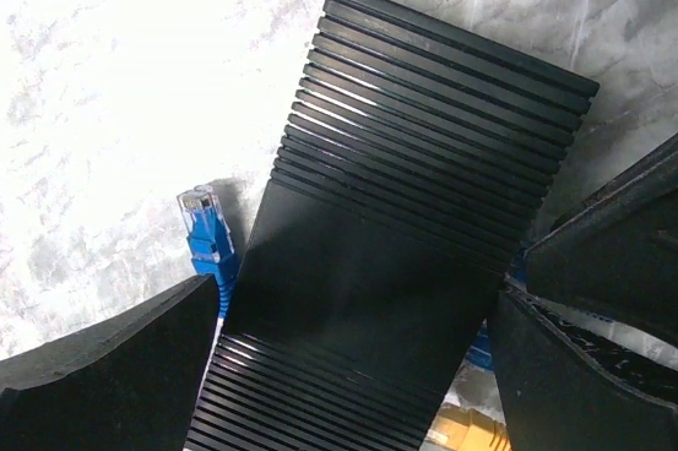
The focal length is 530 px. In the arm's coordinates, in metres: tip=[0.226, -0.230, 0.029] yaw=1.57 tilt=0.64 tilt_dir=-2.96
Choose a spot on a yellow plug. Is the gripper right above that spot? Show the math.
Yellow plug: pixel (465, 433)
Where the gripper would land: (349, 290)
Offset right in the picture ≈ 0.035 m
Offset up in the picture ≈ -0.043 m
Picture right, in the arm's axes = (cos(yaw), sin(yaw)) = (cos(1.57), sin(1.57)) = (0.001, 1.000)
Picture up, in the arm's axes = (-sin(yaw), cos(yaw)) = (-1.000, 0.001)
Move = offset right × picture right + offset up × picture up = 0.035 × (0.001, 1.000) + (-0.043) × (-1.000, 0.001) = (0.043, 0.035) m
Goal = tip + move = (0.226, -0.230) + (0.043, 0.035) = (0.269, -0.195) m
Distance to move = √(0.043² + 0.035²) = 0.055 m
Lined up (within 0.02 m)? 0.055 ≥ 0.02, so no
